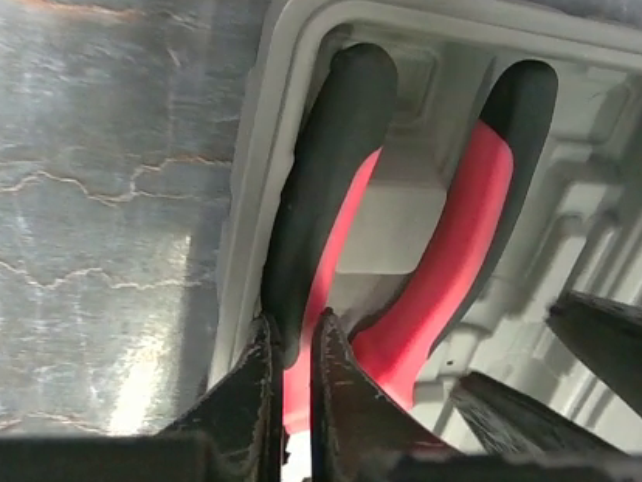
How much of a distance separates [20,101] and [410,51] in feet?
0.280

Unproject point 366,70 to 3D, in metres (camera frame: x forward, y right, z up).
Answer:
(0.118, 0.009, 0.033)

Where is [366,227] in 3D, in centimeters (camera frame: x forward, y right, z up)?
(14.3, 1.1, 0.3)

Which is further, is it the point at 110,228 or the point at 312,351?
the point at 110,228

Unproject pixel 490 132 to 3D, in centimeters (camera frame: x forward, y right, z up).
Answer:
(13.8, 3.8, 2.4)

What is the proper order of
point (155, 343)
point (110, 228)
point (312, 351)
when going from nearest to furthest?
point (312, 351) < point (110, 228) < point (155, 343)

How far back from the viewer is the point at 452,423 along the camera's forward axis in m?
0.201

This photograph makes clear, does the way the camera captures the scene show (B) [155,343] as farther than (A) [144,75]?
Yes

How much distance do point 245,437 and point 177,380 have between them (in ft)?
0.352

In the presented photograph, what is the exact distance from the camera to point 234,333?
145 millimetres

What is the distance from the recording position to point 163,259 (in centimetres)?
15.6

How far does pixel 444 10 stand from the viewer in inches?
4.67

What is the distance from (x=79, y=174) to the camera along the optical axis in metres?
0.137

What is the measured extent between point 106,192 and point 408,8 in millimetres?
79

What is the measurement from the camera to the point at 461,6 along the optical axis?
12.0 centimetres

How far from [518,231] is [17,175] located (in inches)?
5.20

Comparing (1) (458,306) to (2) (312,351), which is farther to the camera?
(1) (458,306)

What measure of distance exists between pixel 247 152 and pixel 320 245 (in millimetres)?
25

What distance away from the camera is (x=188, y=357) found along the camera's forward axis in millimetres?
175

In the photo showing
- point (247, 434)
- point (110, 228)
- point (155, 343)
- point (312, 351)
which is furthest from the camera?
point (155, 343)

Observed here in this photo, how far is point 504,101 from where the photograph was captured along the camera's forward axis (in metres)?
0.135

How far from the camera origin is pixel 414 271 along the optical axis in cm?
15.9

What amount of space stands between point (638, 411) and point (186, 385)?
0.396 feet
